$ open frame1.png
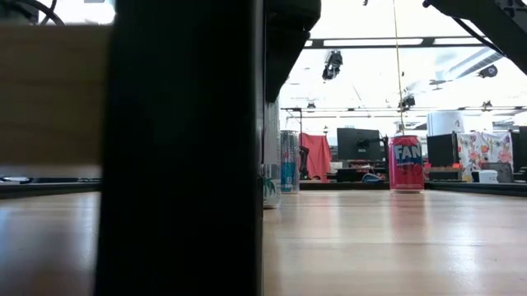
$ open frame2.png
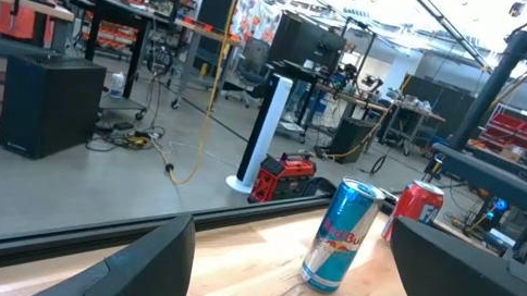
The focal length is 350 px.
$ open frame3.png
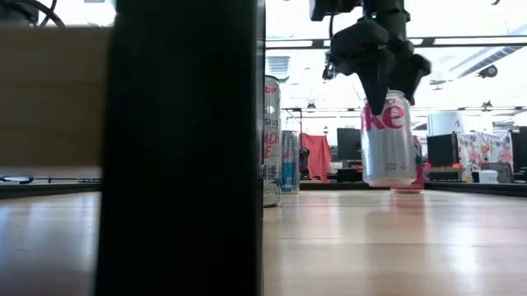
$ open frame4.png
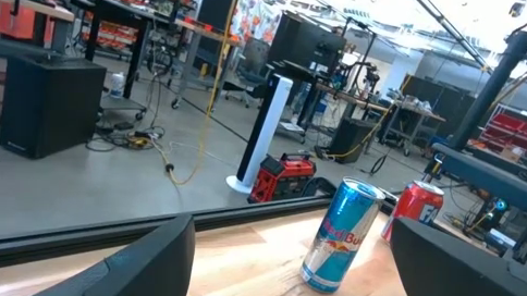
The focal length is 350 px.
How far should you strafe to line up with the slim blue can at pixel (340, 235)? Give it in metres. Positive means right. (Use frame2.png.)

+0.076

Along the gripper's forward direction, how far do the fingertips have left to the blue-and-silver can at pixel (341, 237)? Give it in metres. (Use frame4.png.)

0.245

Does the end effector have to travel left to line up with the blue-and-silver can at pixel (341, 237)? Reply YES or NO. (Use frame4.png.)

NO

